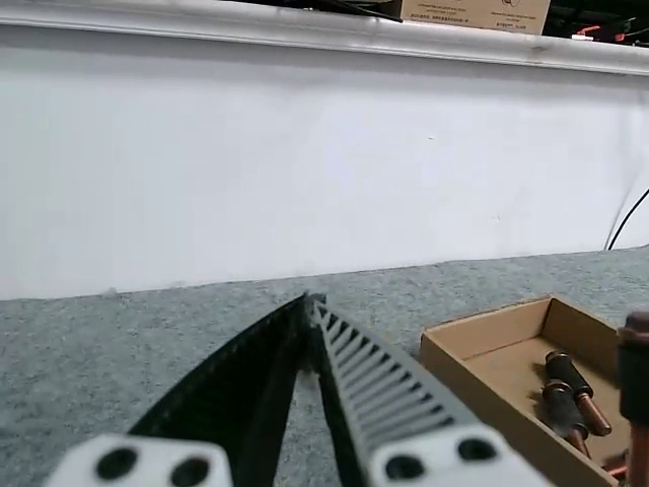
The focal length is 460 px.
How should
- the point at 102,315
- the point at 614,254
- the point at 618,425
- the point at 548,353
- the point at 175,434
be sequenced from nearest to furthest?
the point at 175,434, the point at 618,425, the point at 548,353, the point at 102,315, the point at 614,254

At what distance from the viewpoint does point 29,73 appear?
0.367 m

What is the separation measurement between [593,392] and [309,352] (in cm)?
30.4

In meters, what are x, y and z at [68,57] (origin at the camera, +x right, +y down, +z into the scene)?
(-0.207, -0.151, 0.371)

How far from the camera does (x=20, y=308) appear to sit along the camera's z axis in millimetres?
416

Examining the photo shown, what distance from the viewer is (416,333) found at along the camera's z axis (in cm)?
41.9

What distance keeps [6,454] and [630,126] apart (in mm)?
722

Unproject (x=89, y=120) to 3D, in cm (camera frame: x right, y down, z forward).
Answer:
(-20.1, -10.5, 39.4)

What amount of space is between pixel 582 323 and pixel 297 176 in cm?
29.5

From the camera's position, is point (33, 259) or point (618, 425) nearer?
point (618, 425)

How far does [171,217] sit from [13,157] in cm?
13.7

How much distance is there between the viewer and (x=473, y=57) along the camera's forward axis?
0.461m

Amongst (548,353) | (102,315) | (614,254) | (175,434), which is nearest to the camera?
(175,434)

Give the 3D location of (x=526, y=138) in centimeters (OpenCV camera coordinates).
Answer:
(24.1, -12.5, 54.7)

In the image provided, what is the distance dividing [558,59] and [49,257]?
1.808 ft

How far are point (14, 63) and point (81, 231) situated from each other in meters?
0.148

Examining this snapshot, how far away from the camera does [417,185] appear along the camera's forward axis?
52.3cm

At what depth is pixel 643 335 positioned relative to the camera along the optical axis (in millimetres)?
179

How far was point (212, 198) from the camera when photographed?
0.453 meters

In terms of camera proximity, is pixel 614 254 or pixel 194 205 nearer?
pixel 194 205

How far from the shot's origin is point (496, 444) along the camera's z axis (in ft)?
0.255

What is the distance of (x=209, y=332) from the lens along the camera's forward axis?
0.399 metres

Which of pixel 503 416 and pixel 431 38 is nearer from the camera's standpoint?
pixel 503 416
